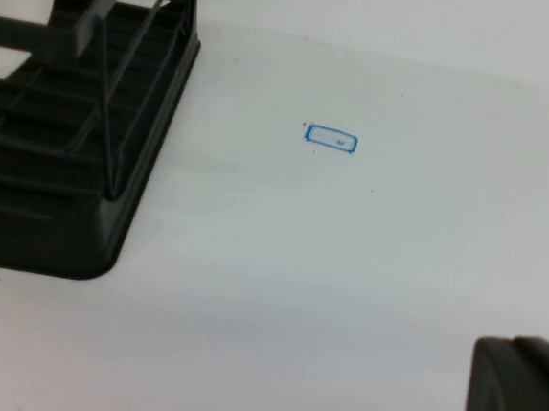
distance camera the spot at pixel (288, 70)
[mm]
475 mm.
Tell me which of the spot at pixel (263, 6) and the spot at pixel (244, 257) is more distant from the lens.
The spot at pixel (263, 6).
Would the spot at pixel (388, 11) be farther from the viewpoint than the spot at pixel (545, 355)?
Yes.
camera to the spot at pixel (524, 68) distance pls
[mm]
534 mm.
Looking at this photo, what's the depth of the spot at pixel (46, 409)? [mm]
233 mm.
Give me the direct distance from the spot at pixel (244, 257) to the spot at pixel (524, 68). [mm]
363 mm.
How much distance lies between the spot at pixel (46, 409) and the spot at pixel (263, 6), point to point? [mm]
387 mm.
